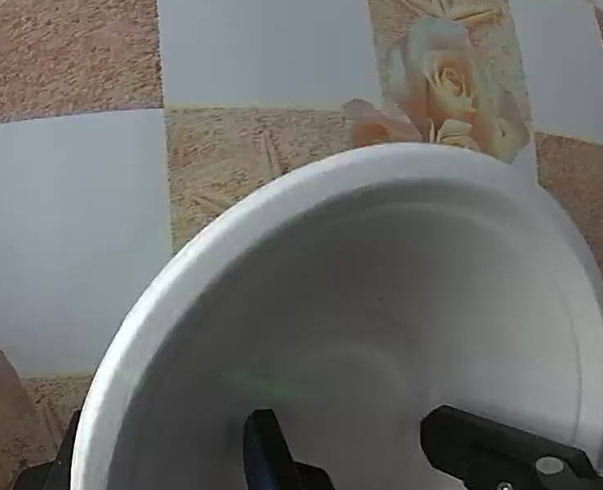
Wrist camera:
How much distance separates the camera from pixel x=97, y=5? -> 13.2 centimeters.
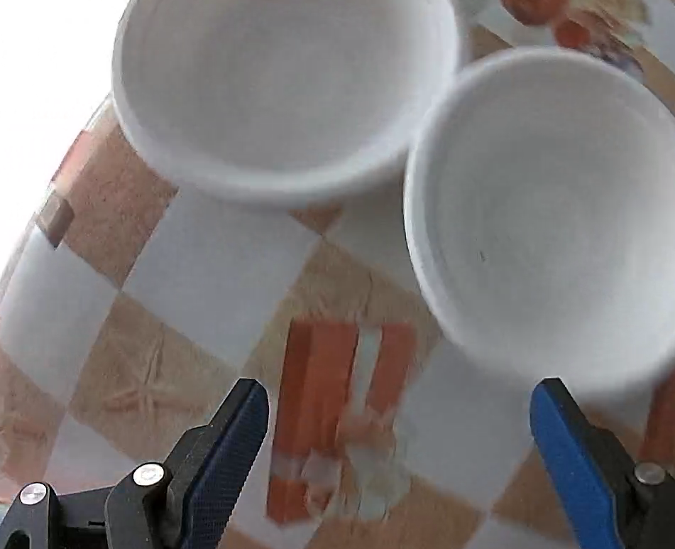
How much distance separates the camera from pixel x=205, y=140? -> 17.8 centimeters.
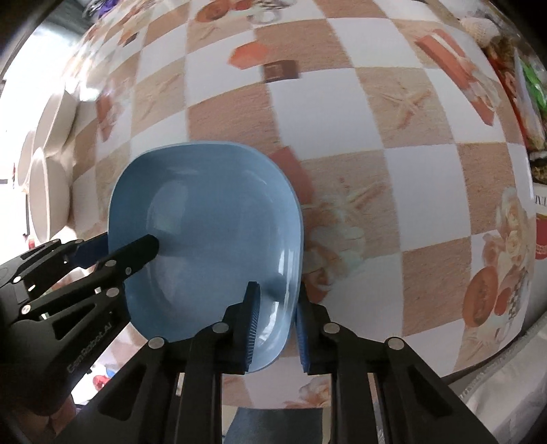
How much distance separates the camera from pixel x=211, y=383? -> 5.1 centimeters.
